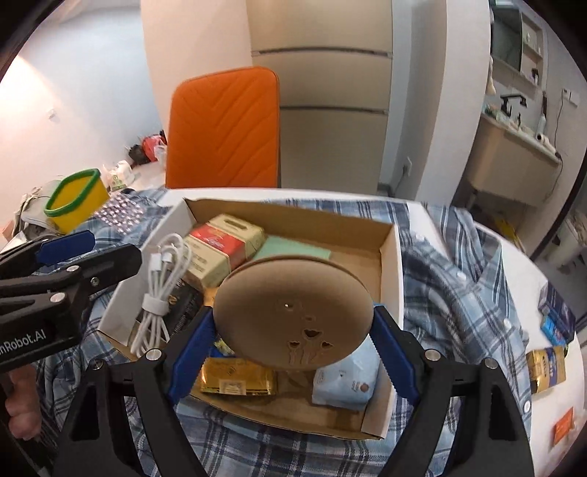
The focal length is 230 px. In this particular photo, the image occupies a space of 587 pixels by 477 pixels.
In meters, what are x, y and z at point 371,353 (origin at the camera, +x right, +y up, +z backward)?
(0.055, -0.075, -0.140)

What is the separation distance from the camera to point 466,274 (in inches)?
7.81

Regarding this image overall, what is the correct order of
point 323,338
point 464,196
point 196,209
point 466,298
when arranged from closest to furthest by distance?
1. point 323,338
2. point 466,298
3. point 196,209
4. point 464,196

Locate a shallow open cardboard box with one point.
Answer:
(391, 272)

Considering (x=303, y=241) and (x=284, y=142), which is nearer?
(x=303, y=241)

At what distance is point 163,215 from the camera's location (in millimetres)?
291

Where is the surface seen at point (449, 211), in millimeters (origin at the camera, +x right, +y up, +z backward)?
(223, 52, -264)

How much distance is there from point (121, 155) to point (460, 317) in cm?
330.8

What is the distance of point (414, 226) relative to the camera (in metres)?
0.266

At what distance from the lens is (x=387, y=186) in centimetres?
150.0

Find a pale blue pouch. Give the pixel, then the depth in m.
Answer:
(345, 382), 0.129 m

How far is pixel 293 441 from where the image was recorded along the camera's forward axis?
0.110 meters

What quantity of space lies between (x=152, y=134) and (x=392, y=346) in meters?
3.527

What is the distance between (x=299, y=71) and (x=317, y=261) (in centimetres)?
84.7

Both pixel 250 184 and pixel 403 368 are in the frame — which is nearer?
pixel 403 368

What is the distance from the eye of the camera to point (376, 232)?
0.214 metres

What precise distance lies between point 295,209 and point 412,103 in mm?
1247

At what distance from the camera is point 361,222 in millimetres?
212

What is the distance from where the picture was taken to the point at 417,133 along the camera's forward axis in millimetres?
953

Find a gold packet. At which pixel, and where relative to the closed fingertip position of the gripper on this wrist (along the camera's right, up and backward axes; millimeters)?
(239, 382), offset (-39, -58, -5)
